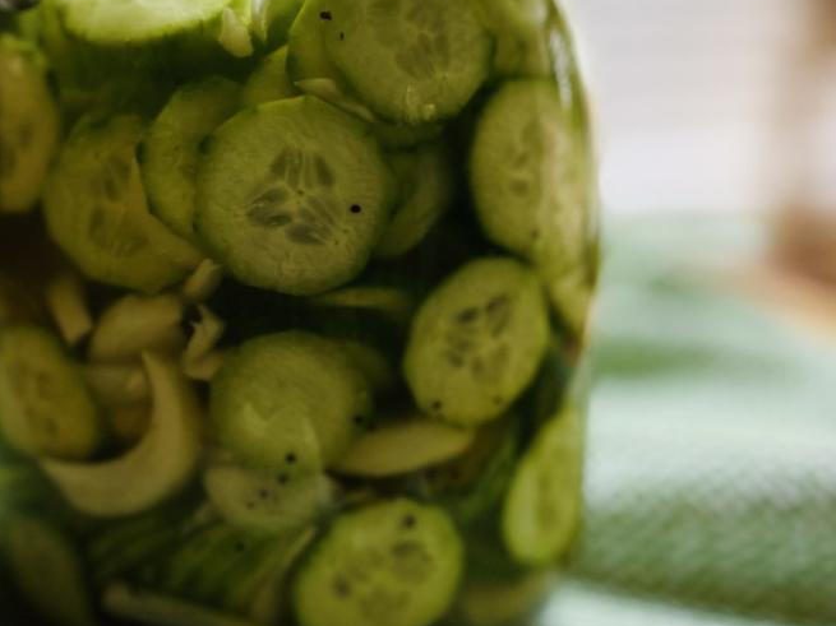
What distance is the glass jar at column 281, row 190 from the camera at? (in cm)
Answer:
40.0 centimetres.
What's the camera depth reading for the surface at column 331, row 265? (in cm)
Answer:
40.5 centimetres.
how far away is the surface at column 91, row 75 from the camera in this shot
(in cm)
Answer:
41.6 centimetres.
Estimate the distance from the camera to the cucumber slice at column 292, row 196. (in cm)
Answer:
40.0 centimetres.
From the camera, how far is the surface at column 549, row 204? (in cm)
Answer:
42.8 centimetres.
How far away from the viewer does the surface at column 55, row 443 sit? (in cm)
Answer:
43.2 centimetres.
